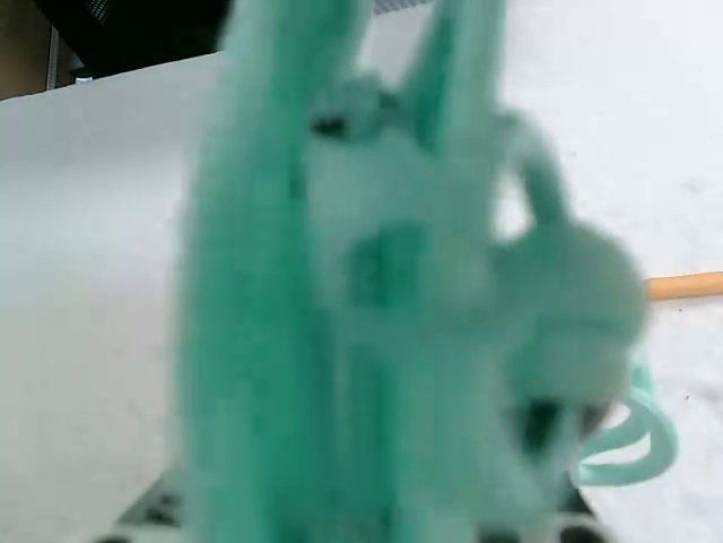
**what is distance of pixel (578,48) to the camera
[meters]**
roughly 0.368m

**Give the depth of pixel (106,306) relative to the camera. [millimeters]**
roughly 285mm

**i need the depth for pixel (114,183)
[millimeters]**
roughly 335mm

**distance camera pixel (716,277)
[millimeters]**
roughly 257mm

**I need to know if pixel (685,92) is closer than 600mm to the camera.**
yes

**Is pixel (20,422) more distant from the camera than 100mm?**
yes

